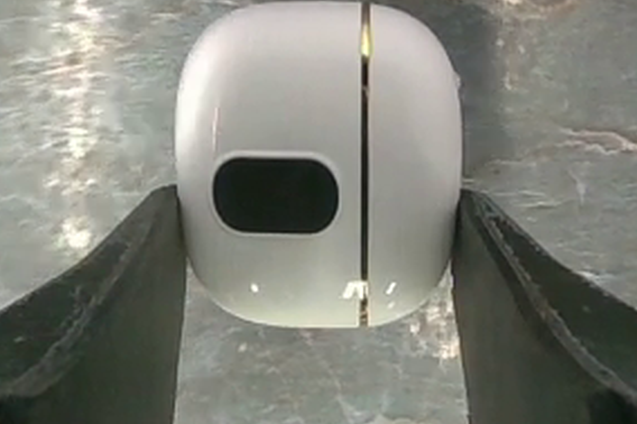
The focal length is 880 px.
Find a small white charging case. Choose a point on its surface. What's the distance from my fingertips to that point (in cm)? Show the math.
Where the fingertips would meet: pixel (323, 214), depth ≈ 14.9 cm
Small white charging case: pixel (317, 117), depth ≈ 12.9 cm
Forward = object depth − fingertip depth = 12.9 − 14.9 = -2.0 cm
Right of the fingertips ≈ -0.1 cm
Down from the fingertips ≈ -1.7 cm
Total distance = √(forward² + right² + down²) = √((-2.0)² + (-0.1)² + (-1.7)²) = 2.6 cm
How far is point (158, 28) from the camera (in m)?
0.165
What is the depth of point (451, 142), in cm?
13.4
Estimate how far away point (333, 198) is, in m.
0.130
